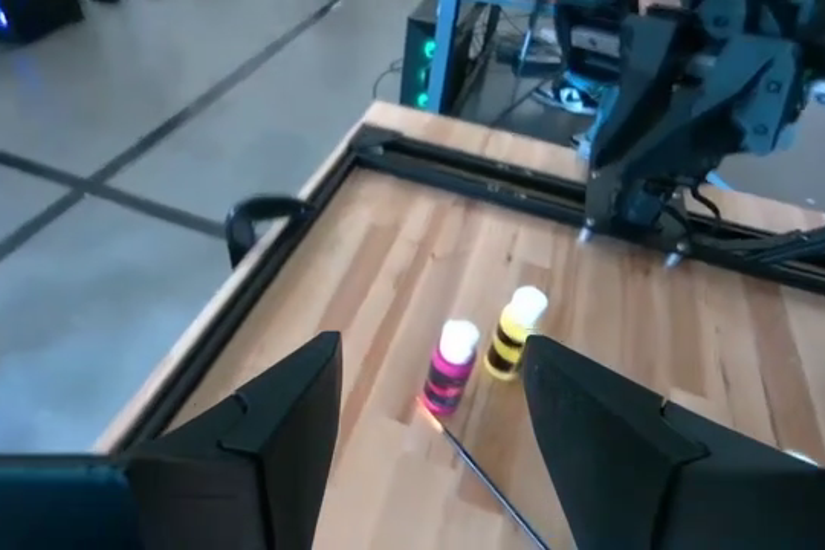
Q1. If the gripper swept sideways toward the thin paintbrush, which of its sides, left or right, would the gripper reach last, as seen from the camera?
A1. Right

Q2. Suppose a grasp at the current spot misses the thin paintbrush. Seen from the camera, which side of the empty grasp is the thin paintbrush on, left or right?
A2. Right

